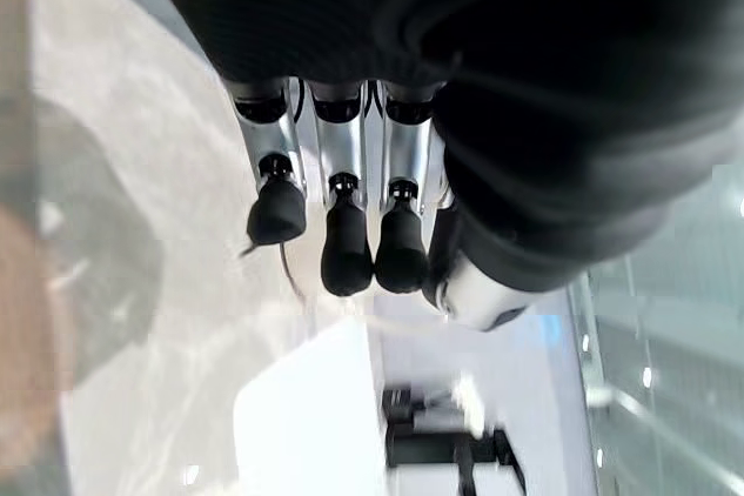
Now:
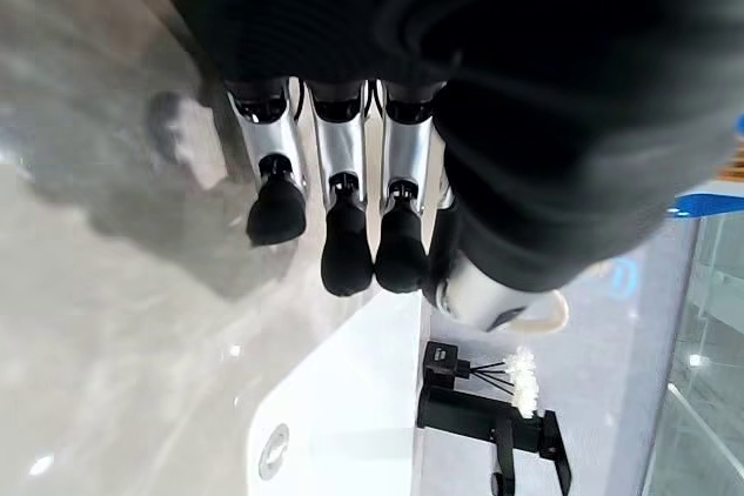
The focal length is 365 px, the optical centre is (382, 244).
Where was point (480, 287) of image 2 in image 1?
on the gripper
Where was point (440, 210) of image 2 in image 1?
on the gripper
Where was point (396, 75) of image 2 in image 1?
on the gripper
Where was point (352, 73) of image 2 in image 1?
on the gripper
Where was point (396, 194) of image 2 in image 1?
on the gripper
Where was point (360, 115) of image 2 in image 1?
on the gripper
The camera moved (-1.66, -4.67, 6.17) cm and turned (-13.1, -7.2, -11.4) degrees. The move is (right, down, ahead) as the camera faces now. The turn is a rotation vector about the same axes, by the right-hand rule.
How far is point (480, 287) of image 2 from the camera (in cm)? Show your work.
Same point in image 1: it moves with the camera, so can't triangulate
Depth ≈ 8.8 cm
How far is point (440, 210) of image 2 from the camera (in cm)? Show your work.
Same point in image 1: it moves with the camera, so can't triangulate
Depth ≈ 11.8 cm
